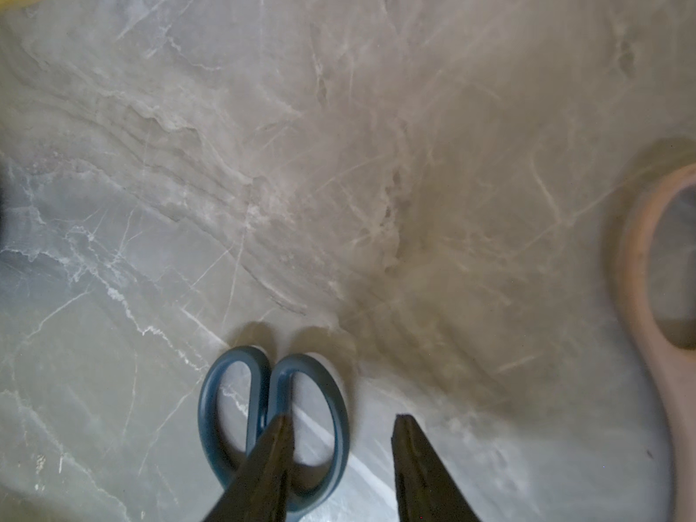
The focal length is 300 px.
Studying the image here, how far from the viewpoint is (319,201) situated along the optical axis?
0.423 feet

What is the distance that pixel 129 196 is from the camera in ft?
0.500

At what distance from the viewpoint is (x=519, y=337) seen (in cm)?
10.9

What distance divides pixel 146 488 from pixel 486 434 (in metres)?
0.162

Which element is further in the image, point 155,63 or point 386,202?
point 155,63

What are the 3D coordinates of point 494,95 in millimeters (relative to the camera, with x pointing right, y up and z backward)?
(55, 59, -115)

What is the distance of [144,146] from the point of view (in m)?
0.151

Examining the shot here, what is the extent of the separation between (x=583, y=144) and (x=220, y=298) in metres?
0.156

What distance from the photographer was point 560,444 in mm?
105

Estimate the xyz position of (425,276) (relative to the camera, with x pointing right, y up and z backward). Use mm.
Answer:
(31, -6, -118)

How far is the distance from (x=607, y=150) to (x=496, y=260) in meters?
0.050

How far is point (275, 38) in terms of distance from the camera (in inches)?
5.39

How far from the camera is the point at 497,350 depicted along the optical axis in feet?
0.363

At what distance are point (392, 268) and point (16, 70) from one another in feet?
0.832

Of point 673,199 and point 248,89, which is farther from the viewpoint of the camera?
point 248,89

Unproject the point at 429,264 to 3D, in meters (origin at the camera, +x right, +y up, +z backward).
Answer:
(0.032, -0.001, -0.117)

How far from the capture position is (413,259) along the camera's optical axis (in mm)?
119

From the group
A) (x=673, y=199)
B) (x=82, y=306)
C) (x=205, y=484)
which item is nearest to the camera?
(x=673, y=199)

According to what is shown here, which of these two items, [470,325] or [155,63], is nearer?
[470,325]

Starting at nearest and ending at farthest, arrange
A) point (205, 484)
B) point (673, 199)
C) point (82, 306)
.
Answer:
point (673, 199) → point (205, 484) → point (82, 306)

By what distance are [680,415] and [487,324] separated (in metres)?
0.062

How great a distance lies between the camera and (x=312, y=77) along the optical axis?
0.433 feet

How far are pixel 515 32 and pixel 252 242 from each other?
131mm
